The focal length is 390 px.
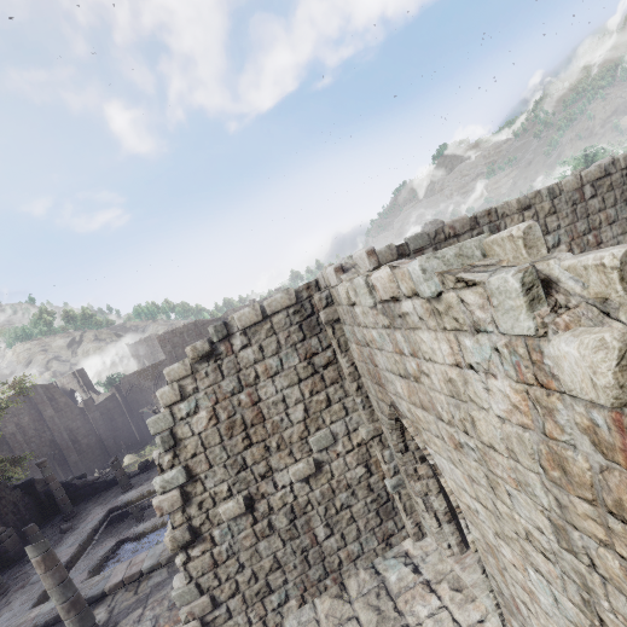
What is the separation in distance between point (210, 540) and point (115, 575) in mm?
7936

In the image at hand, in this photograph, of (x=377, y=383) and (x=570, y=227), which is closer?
(x=377, y=383)

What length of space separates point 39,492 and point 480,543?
97.4 ft

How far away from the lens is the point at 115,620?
11612mm

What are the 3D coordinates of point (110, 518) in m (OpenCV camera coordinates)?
(-10.95, 11.22, 21.25)

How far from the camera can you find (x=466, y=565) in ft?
25.0

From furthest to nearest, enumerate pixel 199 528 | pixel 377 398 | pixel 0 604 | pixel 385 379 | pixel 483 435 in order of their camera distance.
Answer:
1. pixel 0 604
2. pixel 199 528
3. pixel 377 398
4. pixel 385 379
5. pixel 483 435

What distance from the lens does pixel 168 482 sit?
8.44 meters

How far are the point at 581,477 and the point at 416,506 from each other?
7198 mm

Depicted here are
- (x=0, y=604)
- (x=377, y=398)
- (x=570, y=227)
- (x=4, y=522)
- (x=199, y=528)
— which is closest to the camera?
(x=377, y=398)

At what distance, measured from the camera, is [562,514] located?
300 centimetres

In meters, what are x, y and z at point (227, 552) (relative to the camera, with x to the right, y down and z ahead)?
(-1.92, 5.44, 8.64)

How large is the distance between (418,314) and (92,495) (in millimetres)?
30080

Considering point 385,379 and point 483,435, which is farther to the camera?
point 385,379

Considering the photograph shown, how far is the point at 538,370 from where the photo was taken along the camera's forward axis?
266 centimetres

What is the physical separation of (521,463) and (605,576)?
0.98 m

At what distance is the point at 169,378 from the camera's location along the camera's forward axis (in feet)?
28.0

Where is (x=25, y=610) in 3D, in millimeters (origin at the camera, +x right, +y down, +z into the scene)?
(-10228, 10668, 14029)

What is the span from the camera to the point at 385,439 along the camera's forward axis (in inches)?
348

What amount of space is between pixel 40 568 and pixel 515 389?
44.5 feet

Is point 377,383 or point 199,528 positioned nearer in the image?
point 377,383

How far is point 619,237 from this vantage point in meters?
10.3

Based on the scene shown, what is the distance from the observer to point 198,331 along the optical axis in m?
58.2
